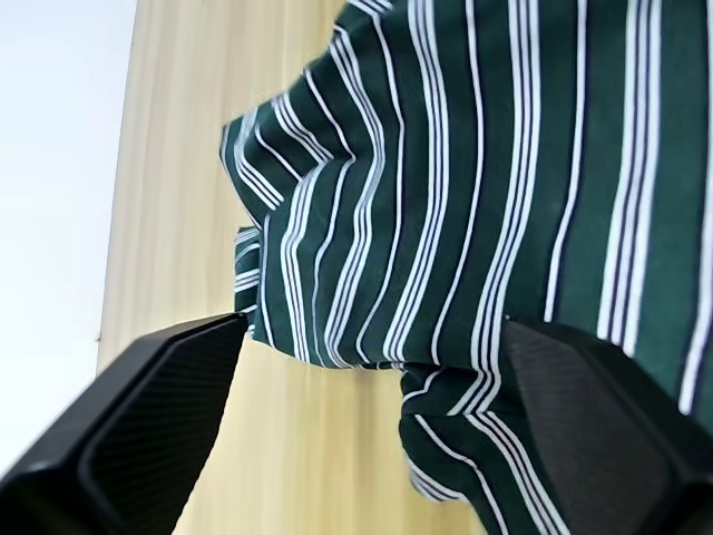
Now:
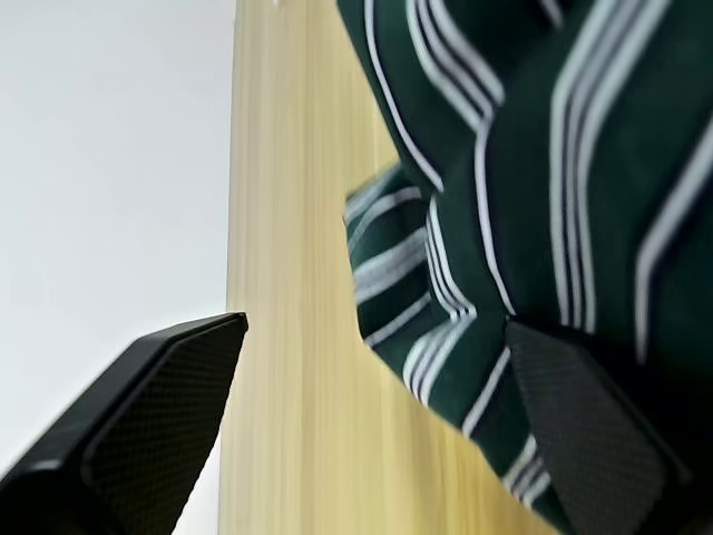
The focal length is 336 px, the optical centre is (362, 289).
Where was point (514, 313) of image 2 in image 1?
on the gripper
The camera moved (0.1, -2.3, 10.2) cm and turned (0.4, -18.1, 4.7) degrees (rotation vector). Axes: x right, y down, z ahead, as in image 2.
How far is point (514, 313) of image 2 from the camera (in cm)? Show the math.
Same point in image 1: it moves with the camera, so can't triangulate
Estimated depth ~ 10.3 cm
